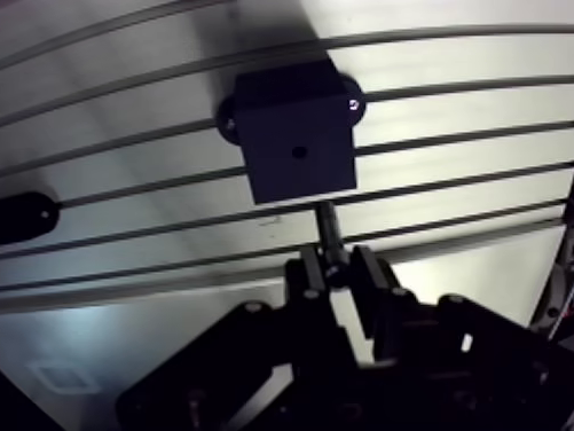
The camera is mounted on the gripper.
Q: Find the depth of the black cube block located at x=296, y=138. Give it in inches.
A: Estimated at 11.1 inches.
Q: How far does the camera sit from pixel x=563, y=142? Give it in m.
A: Depth: 0.381 meters.
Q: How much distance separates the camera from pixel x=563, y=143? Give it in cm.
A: Depth: 38.1 centimeters.
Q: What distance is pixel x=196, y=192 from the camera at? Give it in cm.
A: Approximately 38.8 centimeters.
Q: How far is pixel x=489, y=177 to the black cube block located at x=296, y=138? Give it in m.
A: I'd say 0.234 meters.
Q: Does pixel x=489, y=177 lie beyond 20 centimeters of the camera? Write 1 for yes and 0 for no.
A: 1
